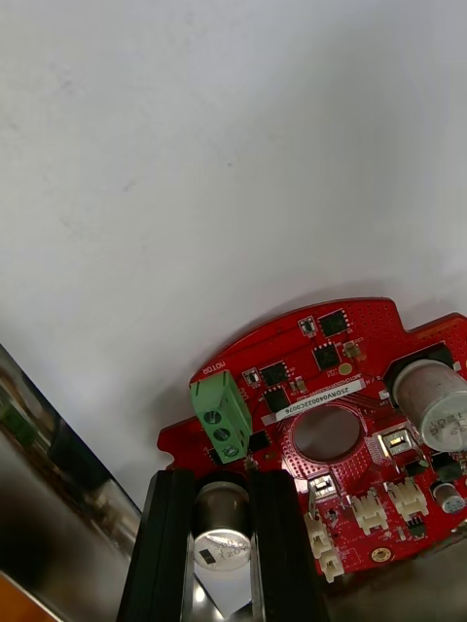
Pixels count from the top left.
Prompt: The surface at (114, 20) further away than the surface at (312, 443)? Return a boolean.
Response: False

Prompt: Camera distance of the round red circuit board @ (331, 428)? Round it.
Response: Approx. 11 cm.

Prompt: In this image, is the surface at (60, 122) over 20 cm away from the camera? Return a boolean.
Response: False

